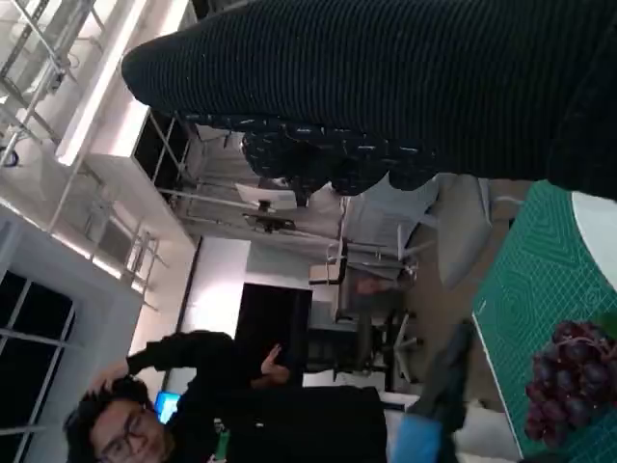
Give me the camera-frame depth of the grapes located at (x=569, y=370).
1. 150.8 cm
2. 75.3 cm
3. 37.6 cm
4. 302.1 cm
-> 3
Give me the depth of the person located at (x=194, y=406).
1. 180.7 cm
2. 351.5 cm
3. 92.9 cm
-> 3
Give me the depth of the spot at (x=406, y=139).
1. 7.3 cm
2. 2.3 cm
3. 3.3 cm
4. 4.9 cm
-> 1
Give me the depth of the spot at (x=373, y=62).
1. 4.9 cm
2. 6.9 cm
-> 2
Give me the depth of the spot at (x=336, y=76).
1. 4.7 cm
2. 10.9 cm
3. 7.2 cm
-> 3
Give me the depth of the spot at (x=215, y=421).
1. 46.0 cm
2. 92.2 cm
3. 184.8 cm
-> 2
